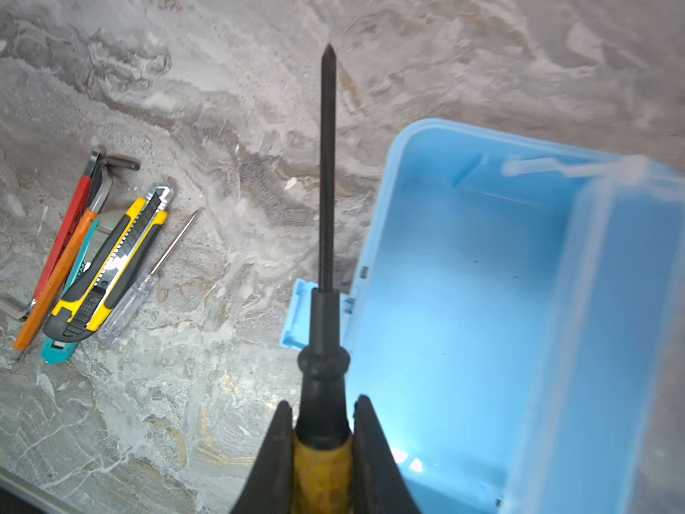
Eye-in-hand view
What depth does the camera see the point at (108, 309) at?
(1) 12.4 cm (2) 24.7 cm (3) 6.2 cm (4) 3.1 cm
2
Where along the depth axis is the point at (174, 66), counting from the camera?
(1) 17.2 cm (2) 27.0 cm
2
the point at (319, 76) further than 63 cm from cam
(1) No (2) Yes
1
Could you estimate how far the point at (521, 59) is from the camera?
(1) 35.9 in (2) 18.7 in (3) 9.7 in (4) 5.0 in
3
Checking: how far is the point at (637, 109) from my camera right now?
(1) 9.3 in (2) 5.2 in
1
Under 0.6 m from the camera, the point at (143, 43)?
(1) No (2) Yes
2
